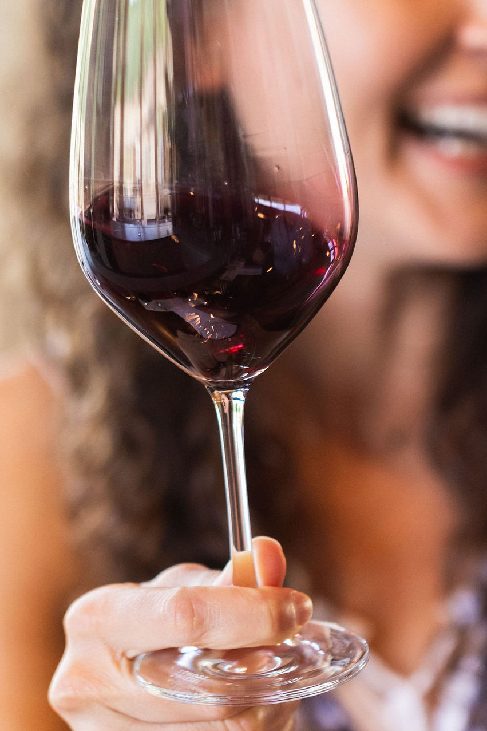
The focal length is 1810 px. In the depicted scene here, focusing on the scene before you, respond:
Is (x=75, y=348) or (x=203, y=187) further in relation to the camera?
(x=75, y=348)

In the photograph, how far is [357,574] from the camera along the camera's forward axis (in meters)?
1.41

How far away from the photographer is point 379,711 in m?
1.31

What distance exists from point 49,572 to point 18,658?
0.07m

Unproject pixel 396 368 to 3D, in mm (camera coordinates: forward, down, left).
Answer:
(1470, 2, -125)

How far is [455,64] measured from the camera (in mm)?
1191

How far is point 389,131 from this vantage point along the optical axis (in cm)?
120

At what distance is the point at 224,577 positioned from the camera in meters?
0.74

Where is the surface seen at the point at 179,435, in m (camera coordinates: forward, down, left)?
(1.38, 0.05, 0.05)

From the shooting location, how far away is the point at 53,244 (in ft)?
4.71

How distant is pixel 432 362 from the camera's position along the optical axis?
1468mm

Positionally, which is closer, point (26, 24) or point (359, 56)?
point (359, 56)

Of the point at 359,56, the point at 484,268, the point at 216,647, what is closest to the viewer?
the point at 216,647

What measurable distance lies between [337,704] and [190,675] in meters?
0.61

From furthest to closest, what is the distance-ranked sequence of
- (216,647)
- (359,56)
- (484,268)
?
(484,268) → (359,56) → (216,647)

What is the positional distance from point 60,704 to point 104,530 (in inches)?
23.5

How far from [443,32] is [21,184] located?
0.44 m

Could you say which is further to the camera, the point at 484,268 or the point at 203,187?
the point at 484,268

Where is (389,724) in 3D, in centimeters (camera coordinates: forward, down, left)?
(131, 26, -11)

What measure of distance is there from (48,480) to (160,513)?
0.31 ft

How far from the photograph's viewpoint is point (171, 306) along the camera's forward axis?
2.36ft

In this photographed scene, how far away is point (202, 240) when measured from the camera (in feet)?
2.26

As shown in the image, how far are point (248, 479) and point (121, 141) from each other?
0.72m
